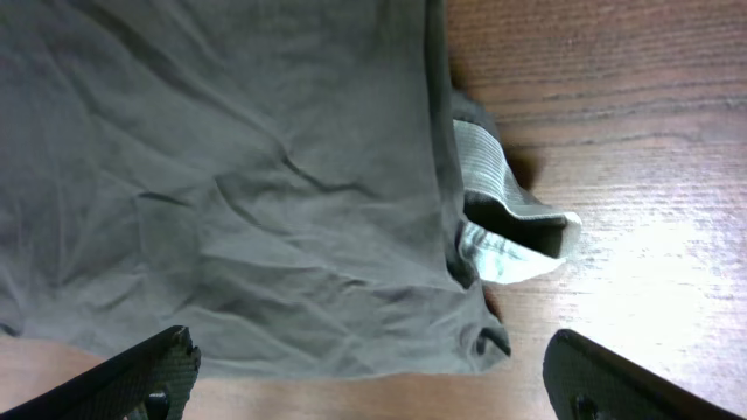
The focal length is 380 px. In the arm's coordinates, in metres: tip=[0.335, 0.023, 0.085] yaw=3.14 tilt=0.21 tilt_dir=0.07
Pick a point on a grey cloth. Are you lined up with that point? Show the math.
Grey cloth: pixel (231, 190)
Going straight down, the gripper lands at: (413, 199)
Offset right in the picture ~ -0.096 m
Offset up in the picture ~ -0.005 m, ignoring height (the point only appears above the landing spot because of the viewpoint)
Picture right, in the arm's axes = (cos(yaw), sin(yaw)) = (cos(3.14), sin(3.14)) = (-1.000, 0.002)
Picture up, in the arm's axes = (-sin(yaw), cos(yaw)) = (-0.002, -1.000)
Move = offset right * picture right + offset up * picture up = -0.096 * (-1.000, 0.002) + (-0.005) * (-0.002, -1.000) = (0.096, 0.005) m
Target = tip + move = (0.335, 0.023) + (0.096, 0.005) = (0.431, 0.028) m
Distance to move = sqrt(0.096**2 + 0.005**2) = 0.096 m
Lined up (within 0.02 m)? 0.096 >= 0.02, so no
